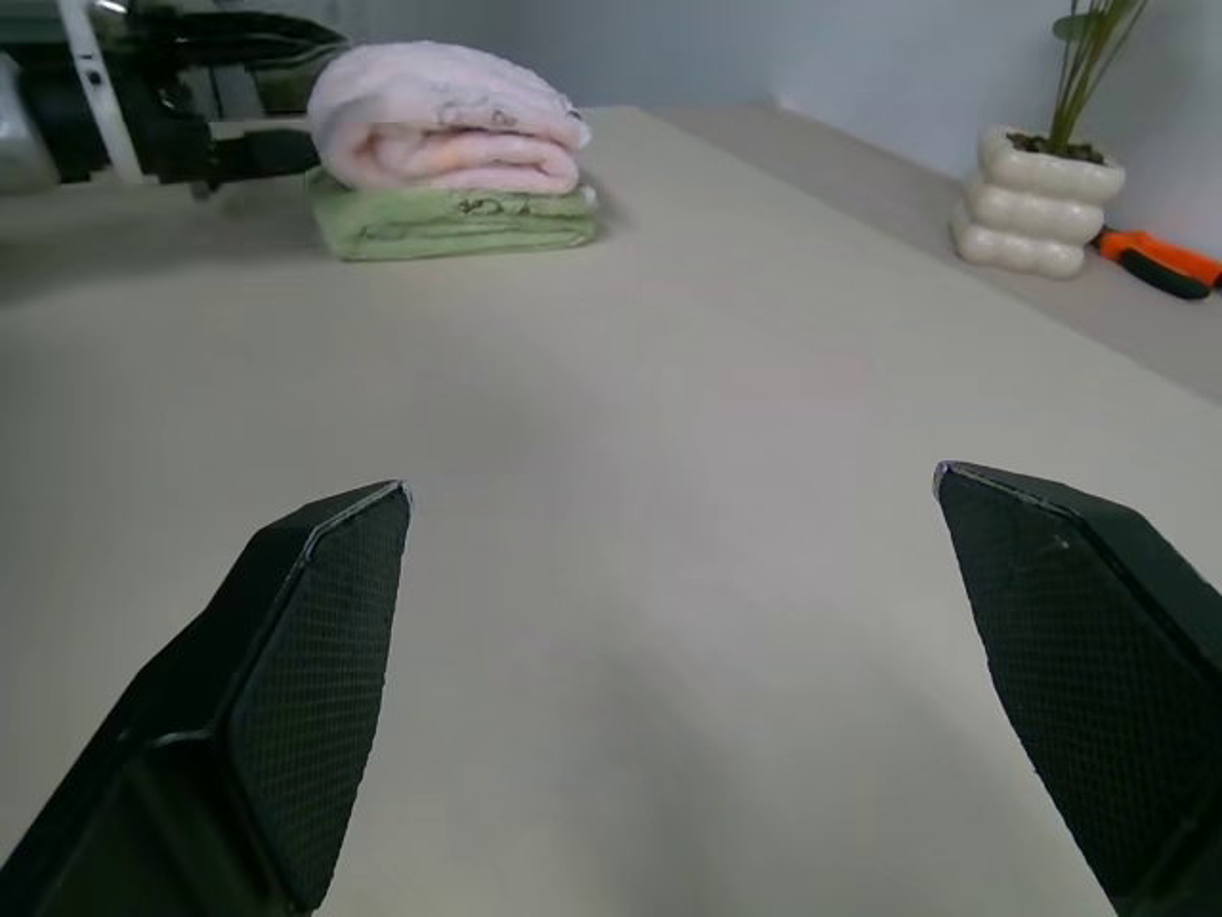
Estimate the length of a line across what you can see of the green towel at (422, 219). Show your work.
Actual size ≈ 17.0 cm
Edges: (315, 213), (594, 231)
Apparent size = √((594 - 315)² + (231 - 213)²) = 280 px
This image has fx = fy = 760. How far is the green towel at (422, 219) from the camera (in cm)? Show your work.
Distance = focal length · actual size / apparent size = 760 · 17.0 / 280 = 46.1 cm
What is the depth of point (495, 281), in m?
0.440
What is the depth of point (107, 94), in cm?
33.6
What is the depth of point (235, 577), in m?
0.068
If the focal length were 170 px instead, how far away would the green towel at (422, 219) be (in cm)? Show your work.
Distance = focal length · actual size / apparent size = 170 · 17.0 / 280 = 10.3 cm
